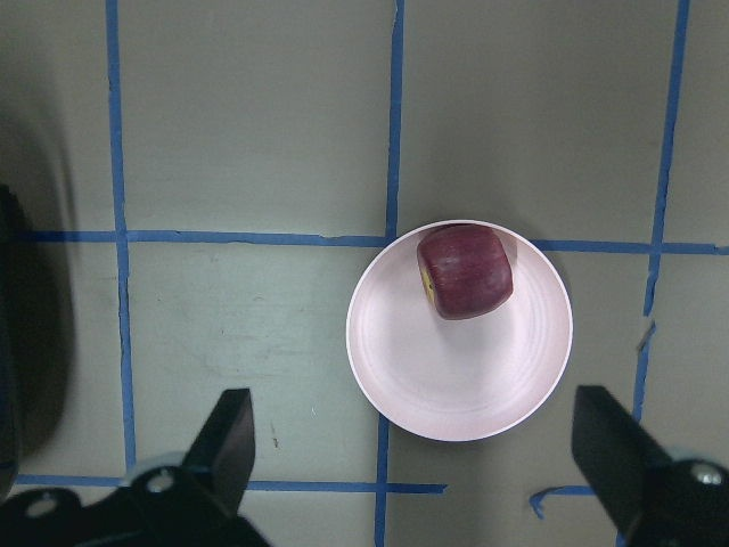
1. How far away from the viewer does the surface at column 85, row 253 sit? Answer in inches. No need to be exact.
Roughly 19 inches
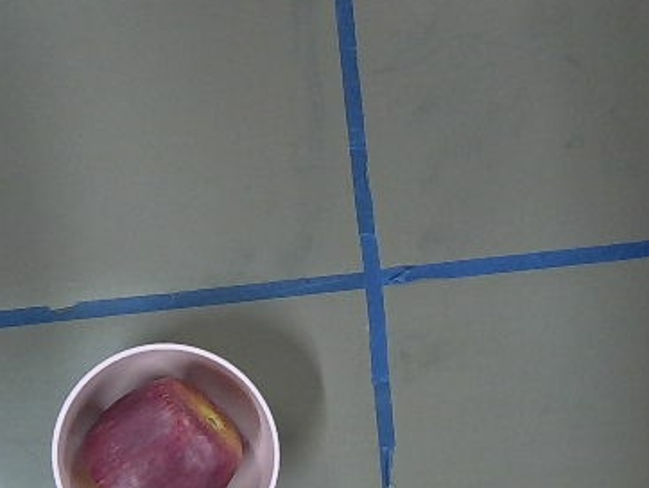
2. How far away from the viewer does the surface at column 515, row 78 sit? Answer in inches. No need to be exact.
Roughly 20 inches
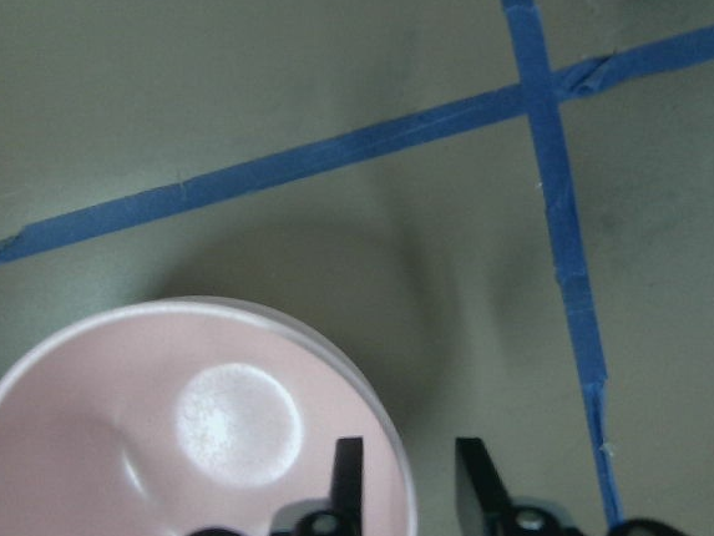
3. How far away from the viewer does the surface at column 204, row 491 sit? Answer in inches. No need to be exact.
Roughly 8 inches
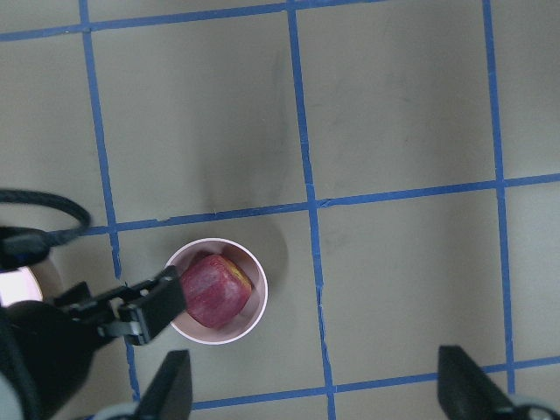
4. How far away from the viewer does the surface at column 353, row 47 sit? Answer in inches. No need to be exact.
Roughly 19 inches
